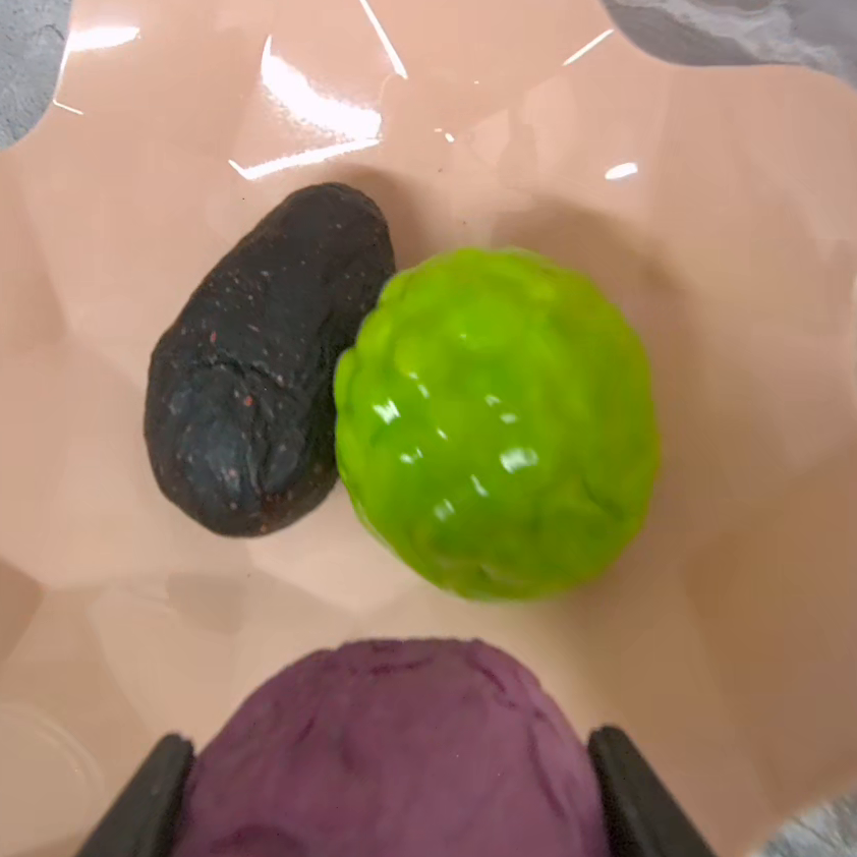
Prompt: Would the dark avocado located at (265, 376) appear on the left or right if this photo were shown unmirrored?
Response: left

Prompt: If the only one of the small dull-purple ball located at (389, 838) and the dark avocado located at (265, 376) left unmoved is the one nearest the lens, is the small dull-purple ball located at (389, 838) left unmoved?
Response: yes

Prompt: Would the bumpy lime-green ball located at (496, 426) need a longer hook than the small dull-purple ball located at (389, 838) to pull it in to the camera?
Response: yes

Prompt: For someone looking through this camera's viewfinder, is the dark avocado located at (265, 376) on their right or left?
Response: left

